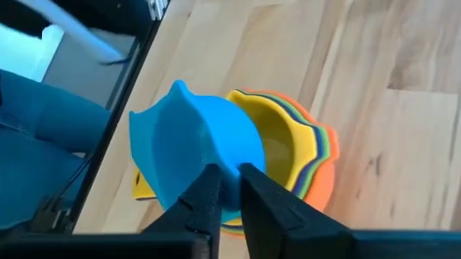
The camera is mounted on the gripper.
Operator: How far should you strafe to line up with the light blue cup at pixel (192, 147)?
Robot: 1.6 centimetres to the left.
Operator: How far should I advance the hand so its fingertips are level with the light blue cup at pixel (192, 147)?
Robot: 1.0 centimetres.
